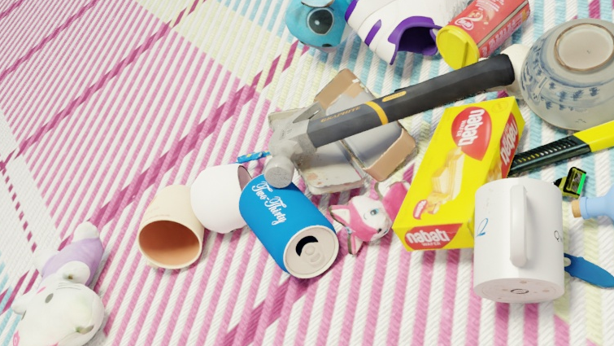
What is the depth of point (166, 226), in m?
0.98
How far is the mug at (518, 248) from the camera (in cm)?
69.1
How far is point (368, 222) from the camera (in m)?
0.83
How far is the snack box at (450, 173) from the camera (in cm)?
82.5
